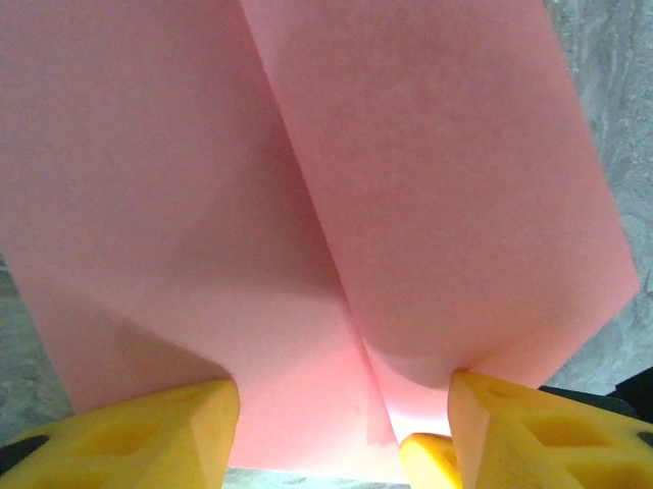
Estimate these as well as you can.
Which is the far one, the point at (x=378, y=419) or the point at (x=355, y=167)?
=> The point at (x=378, y=419)
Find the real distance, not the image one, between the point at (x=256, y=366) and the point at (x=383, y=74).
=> 6.6cm
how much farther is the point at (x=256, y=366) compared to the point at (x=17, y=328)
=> 2.7cm
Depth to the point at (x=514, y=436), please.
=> 6.2cm
